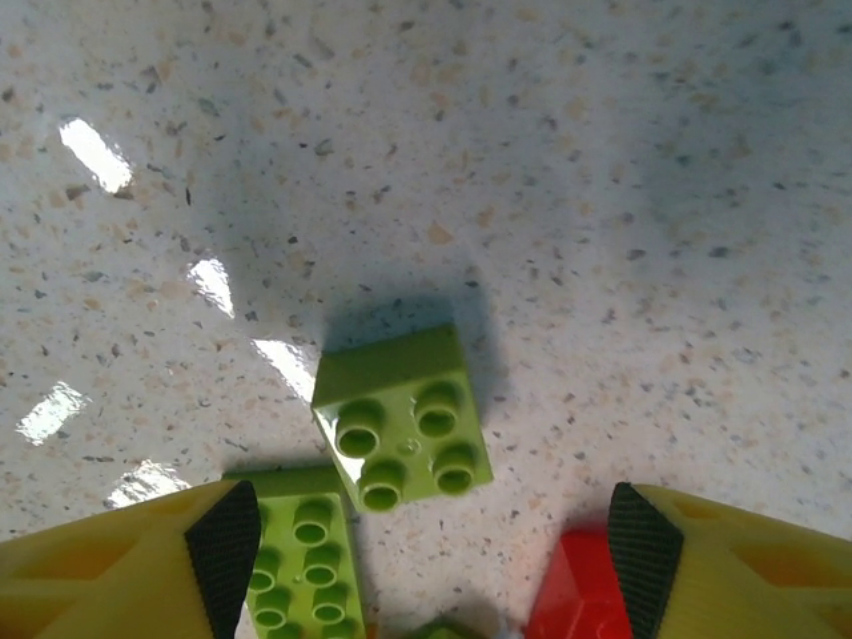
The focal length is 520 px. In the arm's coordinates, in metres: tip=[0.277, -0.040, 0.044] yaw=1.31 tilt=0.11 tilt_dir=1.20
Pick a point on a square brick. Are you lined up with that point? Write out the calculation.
Square brick: at (400, 433)
Spot straight below the gripper: (425, 450)
Offset right in the picture ~ -0.004 m
Offset up in the picture ~ 0.005 m
Picture right, in the arm's axes = (cos(yaw), sin(yaw)) = (cos(1.31), sin(1.31)) = (0.258, 0.966)
Picture up, in the arm's axes = (-sin(yaw), cos(yaw)) = (-0.966, 0.258)
Move = offset right * picture right + offset up * picture up = -0.004 * (0.258, 0.966) + 0.005 * (-0.966, 0.258) = (-0.006, -0.003) m
Goal = tip + move = (0.277, -0.040) + (-0.006, -0.003) = (0.271, -0.043) m
Distance to move = sqrt((-0.006)**2 + (-0.003)**2) = 0.007 m
Lined up (within 0.02 m)? 0.007 < 0.02, so yes
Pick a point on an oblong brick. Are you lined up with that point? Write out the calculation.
Oblong brick: at (301, 561)
Spot straight below the gripper: (425, 450)
Offset right in the picture ~ -0.032 m
Offset up in the picture ~ -0.045 m
Picture right, in the arm's axes = (cos(yaw), sin(yaw)) = (cos(1.31), sin(1.31)) = (0.258, 0.966)
Picture up, in the arm's axes = (-sin(yaw), cos(yaw)) = (-0.966, 0.258)
Move = offset right * picture right + offset up * picture up = -0.032 * (0.258, 0.966) + (-0.045) * (-0.966, 0.258) = (0.035, -0.043) m
Goal = tip + move = (0.277, -0.040) + (0.035, -0.043) = (0.312, -0.083) m
Distance to move = sqrt(0.035**2 + (-0.043)**2) = 0.055 m
Lined up (within 0.02 m)? 0.055 >= 0.02, so no
